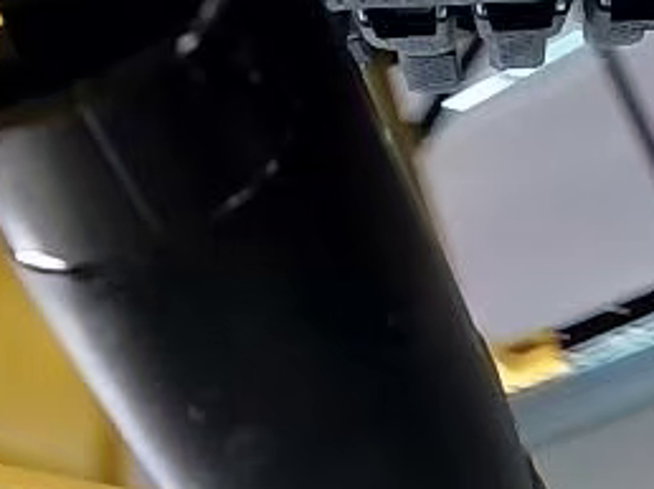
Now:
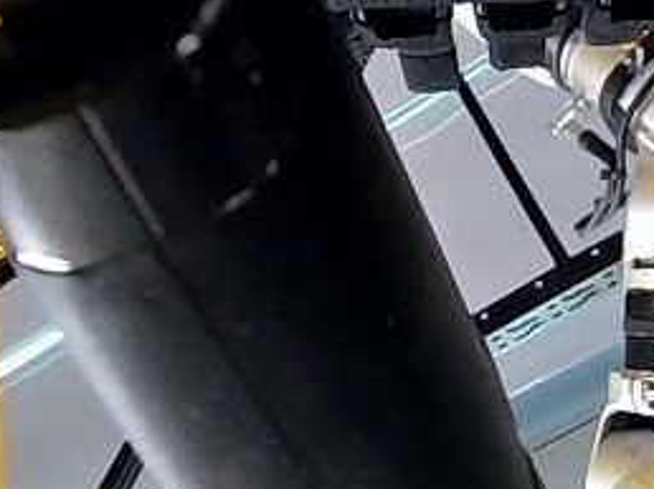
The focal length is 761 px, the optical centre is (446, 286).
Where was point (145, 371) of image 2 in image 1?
on the gripper
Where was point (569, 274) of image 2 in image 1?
out of view
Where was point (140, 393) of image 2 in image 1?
on the gripper
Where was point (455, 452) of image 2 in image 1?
on the gripper
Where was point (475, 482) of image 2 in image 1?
on the gripper
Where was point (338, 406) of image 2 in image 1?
on the gripper
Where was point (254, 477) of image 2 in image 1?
on the gripper
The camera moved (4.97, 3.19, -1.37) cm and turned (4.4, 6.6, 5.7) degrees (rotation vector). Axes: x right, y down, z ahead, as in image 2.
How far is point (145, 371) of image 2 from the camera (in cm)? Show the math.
In image 1: it moves with the camera, so can't triangulate
Depth ~ 5.9 cm
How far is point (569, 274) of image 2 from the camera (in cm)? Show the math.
In image 1: out of view, so can't triangulate
Depth ~ 70.5 cm
